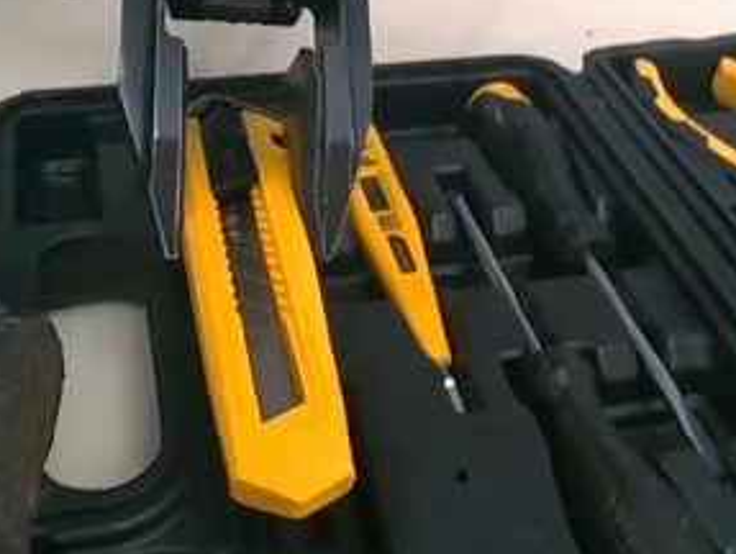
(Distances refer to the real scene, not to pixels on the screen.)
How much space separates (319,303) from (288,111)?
0.07m

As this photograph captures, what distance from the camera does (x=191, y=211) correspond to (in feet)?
0.82

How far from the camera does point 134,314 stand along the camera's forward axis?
0.850ft

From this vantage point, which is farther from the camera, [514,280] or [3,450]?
[514,280]

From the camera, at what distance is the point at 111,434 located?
0.761 ft

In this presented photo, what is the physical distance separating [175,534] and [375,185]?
118 mm

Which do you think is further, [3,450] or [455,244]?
[455,244]

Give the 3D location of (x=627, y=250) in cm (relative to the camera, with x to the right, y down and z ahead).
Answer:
(7.2, -0.8, 28.1)

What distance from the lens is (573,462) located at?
0.22 meters

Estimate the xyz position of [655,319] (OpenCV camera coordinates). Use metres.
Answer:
(0.072, 0.010, 0.256)

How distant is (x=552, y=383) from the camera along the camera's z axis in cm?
23.3

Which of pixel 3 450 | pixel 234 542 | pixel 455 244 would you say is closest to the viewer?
pixel 3 450

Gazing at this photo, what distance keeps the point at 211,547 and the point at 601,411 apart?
9.1 cm

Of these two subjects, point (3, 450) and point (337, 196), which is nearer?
point (3, 450)

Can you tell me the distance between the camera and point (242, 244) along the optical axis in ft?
0.81

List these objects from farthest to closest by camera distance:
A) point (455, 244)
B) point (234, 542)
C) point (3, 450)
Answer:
point (455, 244)
point (234, 542)
point (3, 450)

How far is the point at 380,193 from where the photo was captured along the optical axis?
280 mm

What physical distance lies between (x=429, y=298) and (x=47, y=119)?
129 mm

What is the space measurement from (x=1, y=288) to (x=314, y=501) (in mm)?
101

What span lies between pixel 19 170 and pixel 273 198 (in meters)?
0.08

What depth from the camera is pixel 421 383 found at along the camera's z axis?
23.2 centimetres

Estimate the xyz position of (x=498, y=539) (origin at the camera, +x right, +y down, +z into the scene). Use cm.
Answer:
(2.6, 5.2, 20.4)

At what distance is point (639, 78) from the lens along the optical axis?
1.094ft
